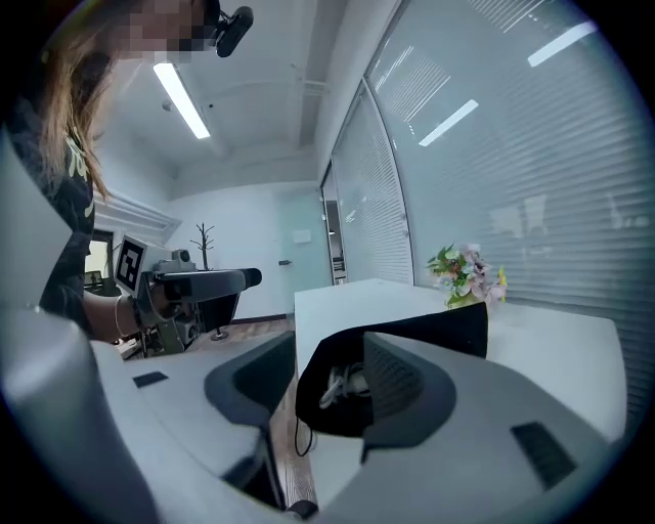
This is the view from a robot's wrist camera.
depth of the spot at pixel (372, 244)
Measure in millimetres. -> 1186 millimetres.
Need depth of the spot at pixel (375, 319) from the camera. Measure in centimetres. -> 44.8 centimetres.
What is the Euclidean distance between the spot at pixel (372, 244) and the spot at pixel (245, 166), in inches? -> 112.9 inches.
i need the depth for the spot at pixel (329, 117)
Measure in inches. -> 65.6 inches.
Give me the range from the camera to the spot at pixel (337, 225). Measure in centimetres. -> 277.7 centimetres.
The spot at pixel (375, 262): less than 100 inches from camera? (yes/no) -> Yes.
